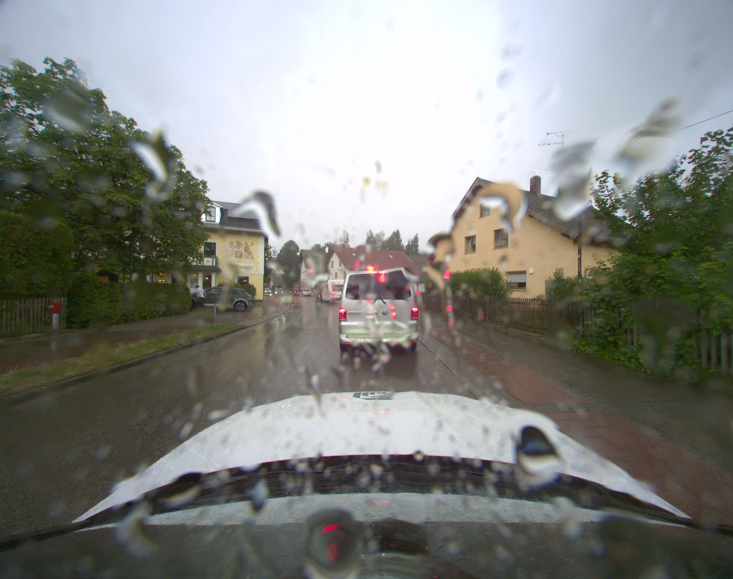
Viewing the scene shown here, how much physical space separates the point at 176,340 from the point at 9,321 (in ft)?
13.1

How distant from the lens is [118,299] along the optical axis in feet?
34.1

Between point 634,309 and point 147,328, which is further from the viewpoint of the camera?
point 147,328

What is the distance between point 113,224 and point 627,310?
52.0 feet

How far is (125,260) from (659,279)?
56.1ft

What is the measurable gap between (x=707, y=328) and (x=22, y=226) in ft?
46.7

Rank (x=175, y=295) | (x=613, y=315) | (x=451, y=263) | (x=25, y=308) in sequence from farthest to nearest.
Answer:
1. (x=451, y=263)
2. (x=175, y=295)
3. (x=25, y=308)
4. (x=613, y=315)

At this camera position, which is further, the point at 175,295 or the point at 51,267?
the point at 175,295

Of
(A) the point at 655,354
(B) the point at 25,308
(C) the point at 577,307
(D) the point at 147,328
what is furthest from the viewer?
(D) the point at 147,328

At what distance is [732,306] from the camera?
12.2 feet

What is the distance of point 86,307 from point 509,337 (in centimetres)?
1366

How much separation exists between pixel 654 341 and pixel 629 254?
172 cm

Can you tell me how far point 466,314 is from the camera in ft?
40.2

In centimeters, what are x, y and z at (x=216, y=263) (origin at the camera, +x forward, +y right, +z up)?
(2429, -1372, 215)

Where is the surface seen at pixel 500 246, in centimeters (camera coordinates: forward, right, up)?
(1700, 801, 253)

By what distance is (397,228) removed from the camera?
605 cm

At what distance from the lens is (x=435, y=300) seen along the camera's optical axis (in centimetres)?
1610

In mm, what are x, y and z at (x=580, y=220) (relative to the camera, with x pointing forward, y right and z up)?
(6060, 4613, 1460)

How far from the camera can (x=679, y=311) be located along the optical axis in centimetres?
427

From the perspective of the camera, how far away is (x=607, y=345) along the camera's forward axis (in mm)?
5442

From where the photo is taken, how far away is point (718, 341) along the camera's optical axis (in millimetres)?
3820

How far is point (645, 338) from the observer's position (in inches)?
187

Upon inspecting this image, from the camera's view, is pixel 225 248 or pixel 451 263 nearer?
pixel 451 263
